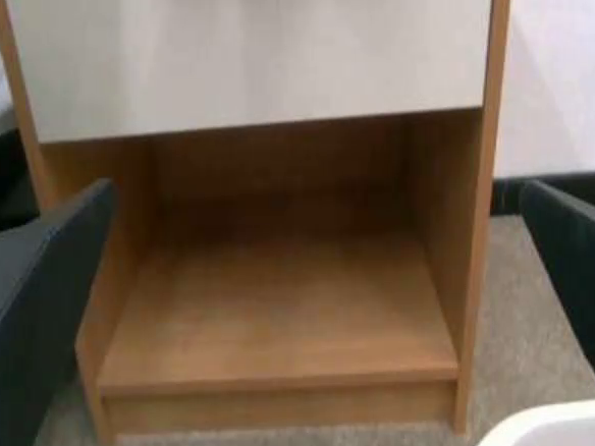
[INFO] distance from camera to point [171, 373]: 524 millimeters
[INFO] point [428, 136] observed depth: 575 millimeters
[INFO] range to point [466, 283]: 477 millimeters
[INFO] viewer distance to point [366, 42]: 371 millimeters
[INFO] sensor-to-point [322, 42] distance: 371 millimeters
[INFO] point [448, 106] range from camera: 393 millimeters
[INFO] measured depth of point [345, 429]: 546 millimeters
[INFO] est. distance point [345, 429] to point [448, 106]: 288 millimeters
